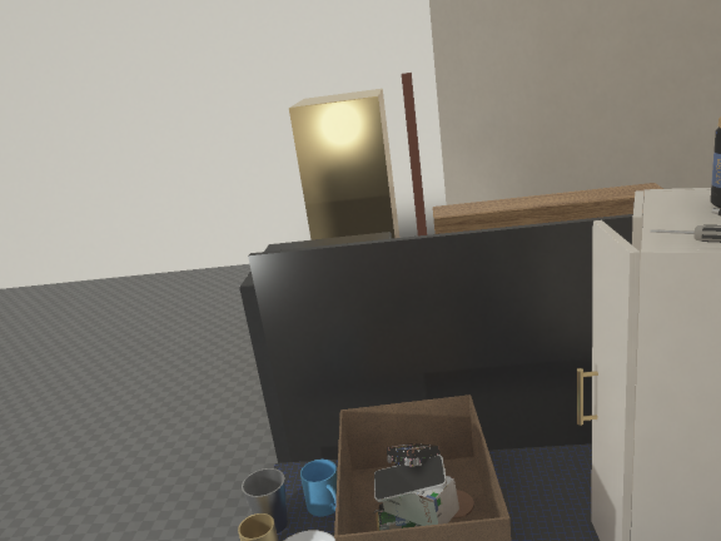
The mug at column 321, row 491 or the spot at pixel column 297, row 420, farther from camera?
the spot at pixel column 297, row 420
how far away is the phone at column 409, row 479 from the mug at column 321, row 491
23 cm
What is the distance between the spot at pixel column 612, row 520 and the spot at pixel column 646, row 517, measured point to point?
9 cm
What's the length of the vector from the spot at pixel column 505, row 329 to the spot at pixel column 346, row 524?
63 cm
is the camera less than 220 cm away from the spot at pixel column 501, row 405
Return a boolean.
true
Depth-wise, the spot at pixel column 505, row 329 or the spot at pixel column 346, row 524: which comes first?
the spot at pixel column 346, row 524
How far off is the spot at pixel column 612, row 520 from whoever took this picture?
109 cm
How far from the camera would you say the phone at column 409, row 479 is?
121 cm
